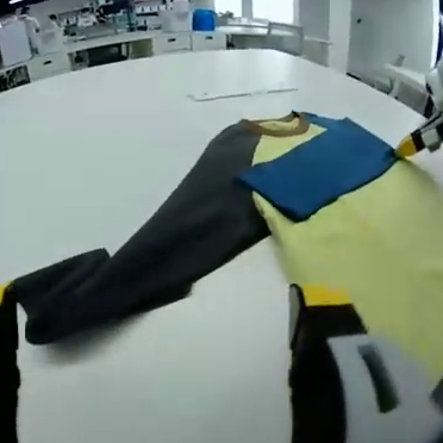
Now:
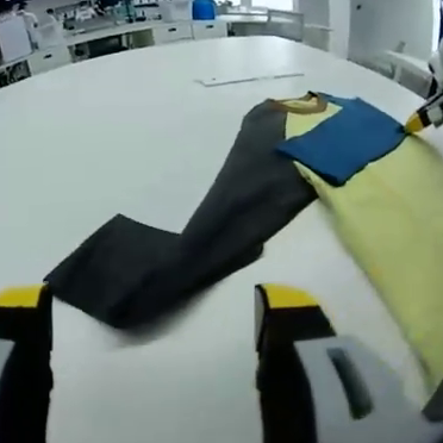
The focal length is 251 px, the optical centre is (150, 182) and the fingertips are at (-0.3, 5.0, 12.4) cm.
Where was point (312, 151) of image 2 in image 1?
[276, 181]
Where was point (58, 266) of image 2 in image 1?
[33, 273]
